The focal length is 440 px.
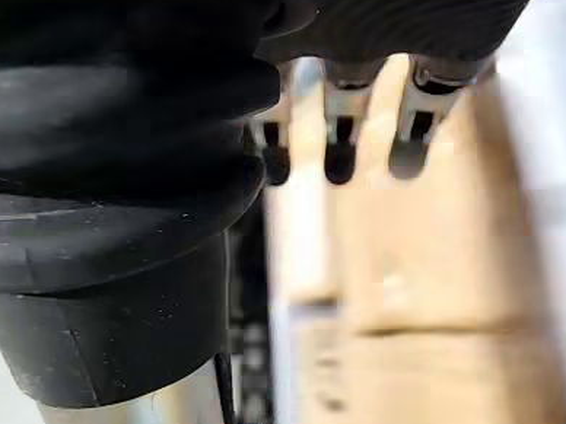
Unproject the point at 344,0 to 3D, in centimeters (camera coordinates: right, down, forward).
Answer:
(1.1, -3.6, 7.8)

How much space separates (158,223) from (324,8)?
0.049 meters

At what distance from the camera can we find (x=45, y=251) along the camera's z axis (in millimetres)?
56

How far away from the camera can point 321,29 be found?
88 mm

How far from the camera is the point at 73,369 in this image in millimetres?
72

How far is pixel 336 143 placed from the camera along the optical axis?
152 mm

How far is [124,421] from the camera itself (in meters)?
0.080

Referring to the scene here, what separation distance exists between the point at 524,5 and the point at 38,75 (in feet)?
0.286

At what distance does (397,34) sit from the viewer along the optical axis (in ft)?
0.290

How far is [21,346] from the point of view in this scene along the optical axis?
2.75 inches

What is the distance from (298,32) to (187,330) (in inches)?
2.41

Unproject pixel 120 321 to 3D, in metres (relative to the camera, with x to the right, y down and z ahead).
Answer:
(-0.026, 0.017, 0.069)

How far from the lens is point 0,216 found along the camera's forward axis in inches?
2.25

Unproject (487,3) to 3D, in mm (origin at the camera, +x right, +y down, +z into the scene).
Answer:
(37, -37, 81)

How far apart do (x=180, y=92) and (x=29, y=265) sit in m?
0.030

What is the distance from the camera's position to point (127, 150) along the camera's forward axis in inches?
2.08

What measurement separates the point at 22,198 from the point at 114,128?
0.017 metres
